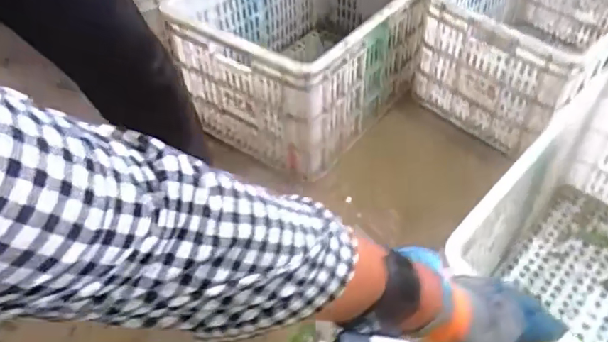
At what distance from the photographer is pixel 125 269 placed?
0.780ft

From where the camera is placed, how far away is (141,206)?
245 mm

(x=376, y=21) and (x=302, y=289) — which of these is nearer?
(x=302, y=289)

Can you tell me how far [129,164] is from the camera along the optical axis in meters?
0.248

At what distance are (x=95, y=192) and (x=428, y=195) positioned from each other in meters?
0.904

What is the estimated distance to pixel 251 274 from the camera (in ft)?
0.943

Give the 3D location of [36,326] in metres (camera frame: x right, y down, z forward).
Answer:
(-0.367, 0.214, 0.793)

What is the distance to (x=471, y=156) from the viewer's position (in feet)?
3.494

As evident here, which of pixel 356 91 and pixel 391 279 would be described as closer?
pixel 391 279

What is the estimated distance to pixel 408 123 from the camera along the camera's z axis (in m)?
1.132

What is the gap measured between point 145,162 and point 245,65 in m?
0.656

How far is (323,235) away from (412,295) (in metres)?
0.093

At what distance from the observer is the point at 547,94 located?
88.7cm

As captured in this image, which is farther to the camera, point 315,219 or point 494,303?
point 494,303

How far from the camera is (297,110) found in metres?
0.908

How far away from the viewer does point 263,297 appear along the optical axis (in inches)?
11.75

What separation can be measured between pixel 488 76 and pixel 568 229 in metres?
0.313

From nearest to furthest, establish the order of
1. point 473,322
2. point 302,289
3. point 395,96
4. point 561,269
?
point 302,289
point 473,322
point 561,269
point 395,96

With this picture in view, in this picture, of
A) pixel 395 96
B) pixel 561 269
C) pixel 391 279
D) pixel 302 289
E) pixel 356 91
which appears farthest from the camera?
pixel 395 96

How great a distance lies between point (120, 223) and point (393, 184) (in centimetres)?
89.4

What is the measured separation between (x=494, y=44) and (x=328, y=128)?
34.6 cm

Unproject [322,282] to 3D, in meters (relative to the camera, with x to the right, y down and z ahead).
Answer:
(0.011, 0.064, 0.313)

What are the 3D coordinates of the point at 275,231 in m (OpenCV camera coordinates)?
(-0.015, 0.033, 0.294)
